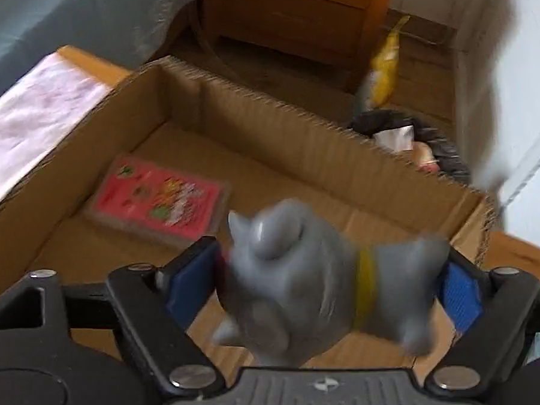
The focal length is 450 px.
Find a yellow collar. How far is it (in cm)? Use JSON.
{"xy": [365, 288], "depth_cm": 11.5}
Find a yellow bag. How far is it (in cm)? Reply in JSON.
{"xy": [385, 69], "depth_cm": 90.4}
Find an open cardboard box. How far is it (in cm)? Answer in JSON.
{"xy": [280, 110], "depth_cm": 28.5}
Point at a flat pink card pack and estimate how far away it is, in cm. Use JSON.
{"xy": [157, 200], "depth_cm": 27.6}
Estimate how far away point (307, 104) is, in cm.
116.9
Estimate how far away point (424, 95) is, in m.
1.316
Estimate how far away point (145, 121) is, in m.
0.312
